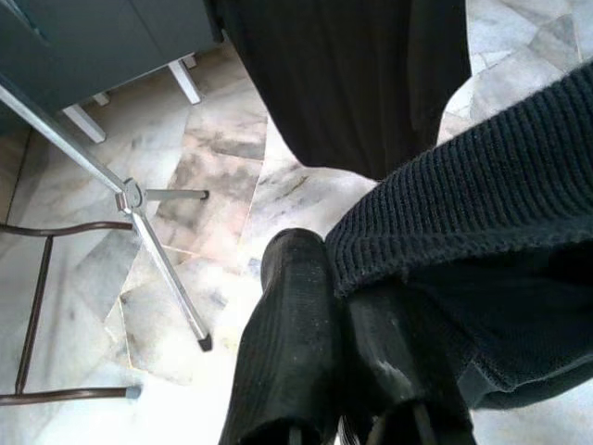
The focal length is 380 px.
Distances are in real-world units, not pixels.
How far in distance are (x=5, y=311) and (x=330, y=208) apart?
3.058 feet

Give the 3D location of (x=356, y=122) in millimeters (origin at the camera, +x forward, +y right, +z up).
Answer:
(619, 93, 162)

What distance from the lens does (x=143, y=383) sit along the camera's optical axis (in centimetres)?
80.7

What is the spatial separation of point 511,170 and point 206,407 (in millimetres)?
815

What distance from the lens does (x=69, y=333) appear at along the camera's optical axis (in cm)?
92.4

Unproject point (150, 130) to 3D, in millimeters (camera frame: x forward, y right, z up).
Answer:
(1268, -509, 307)

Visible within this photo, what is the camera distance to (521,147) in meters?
0.063

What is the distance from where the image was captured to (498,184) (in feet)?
0.209

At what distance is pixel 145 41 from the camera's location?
3.351 feet

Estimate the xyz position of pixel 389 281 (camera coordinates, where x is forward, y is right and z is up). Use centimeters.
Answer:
(6.3, 1.5, -1.0)

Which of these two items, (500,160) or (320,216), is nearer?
(500,160)

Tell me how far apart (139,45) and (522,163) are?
1.177 meters

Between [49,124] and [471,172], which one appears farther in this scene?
[49,124]

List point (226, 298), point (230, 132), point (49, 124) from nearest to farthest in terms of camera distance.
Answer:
point (49, 124), point (226, 298), point (230, 132)

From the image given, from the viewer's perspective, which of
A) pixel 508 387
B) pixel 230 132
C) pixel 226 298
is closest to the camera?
pixel 508 387

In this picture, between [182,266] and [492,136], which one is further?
[182,266]

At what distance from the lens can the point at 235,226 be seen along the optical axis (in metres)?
0.958

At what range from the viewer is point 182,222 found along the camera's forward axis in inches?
39.73

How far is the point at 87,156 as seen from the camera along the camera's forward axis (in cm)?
63.4

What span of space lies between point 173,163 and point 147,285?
1.296 feet

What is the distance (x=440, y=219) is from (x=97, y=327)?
3.368 ft

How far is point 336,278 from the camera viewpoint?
0.212ft

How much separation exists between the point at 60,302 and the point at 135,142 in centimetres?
55.7
